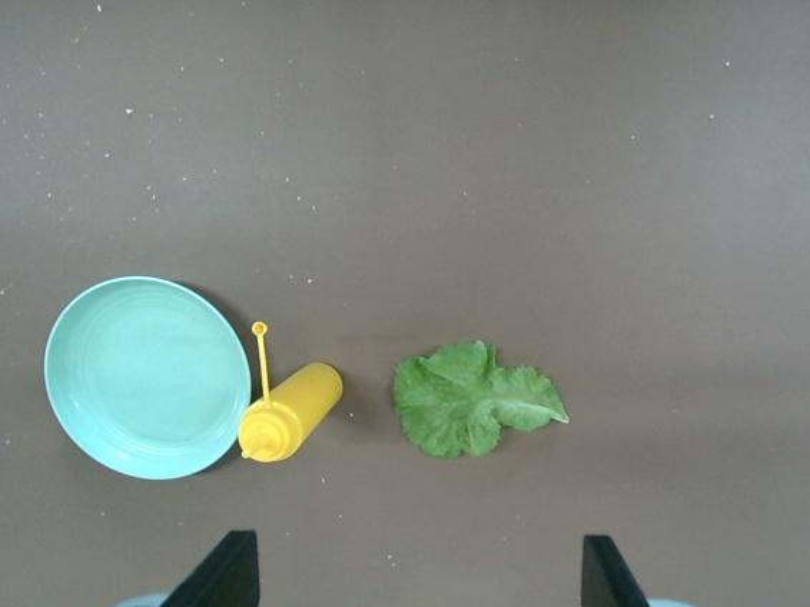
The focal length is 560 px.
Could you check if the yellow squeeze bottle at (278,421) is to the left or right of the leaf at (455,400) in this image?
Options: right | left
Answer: left
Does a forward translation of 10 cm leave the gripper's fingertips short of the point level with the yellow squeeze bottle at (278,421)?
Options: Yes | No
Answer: Yes
